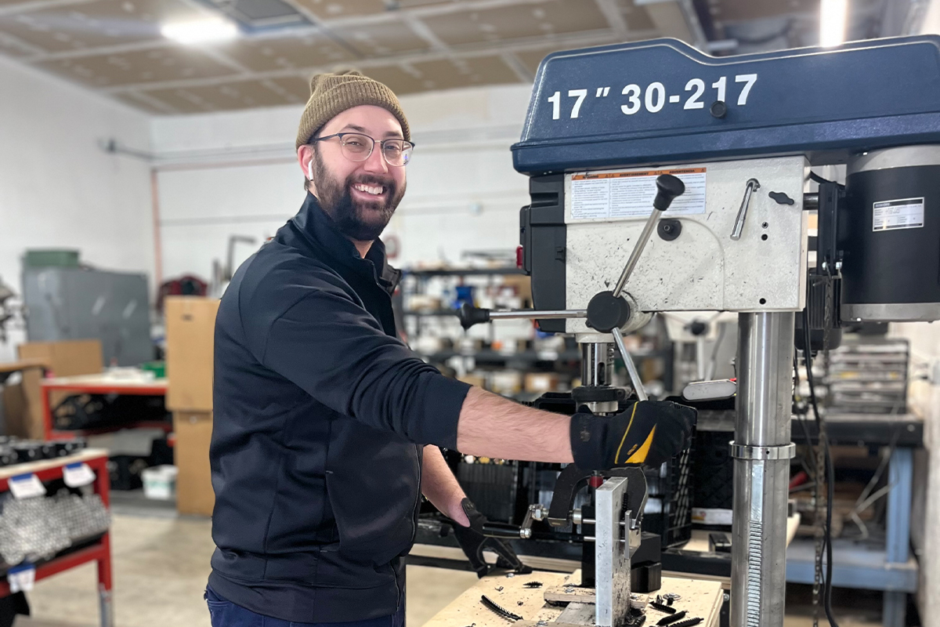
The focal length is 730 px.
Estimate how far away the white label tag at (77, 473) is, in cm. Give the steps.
Edges: (63, 476), (95, 476)
Real size ≈ 11.9 cm
Size in the image = 95 - 63 = 32 px
Depth = focal length × real size / size in the image = 730 × 11.9 / 32 = 271.5 cm
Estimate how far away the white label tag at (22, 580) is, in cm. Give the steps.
Edges: (21, 564), (21, 591)
Real size ≈ 8.4 cm
Size in the image = 591 - 564 = 27 px
Depth = focal length × real size / size in the image = 730 × 8.4 / 27 = 227.1 cm
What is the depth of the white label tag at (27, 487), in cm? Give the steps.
Edges: (9, 489), (42, 483)
Real size ≈ 11.1 cm
Size in the image = √((42 - 9)² + (489 - 483)²) = 34 px
Depth = focal length × real size / size in the image = 730 × 11.1 / 34 = 238.3 cm
